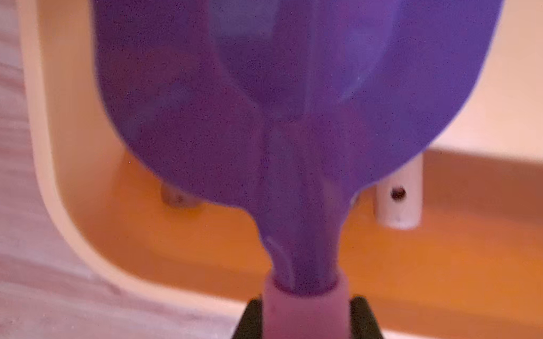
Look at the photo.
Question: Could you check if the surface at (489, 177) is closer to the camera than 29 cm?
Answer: Yes

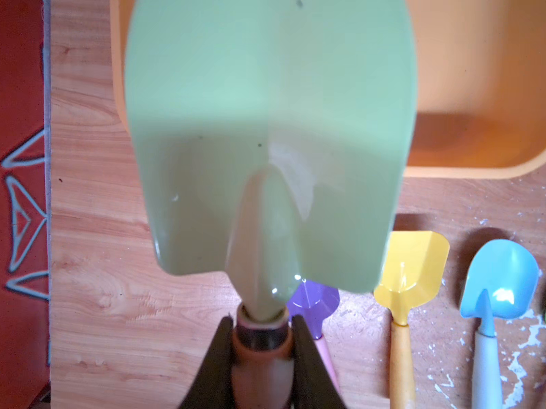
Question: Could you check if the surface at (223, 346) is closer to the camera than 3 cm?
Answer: No

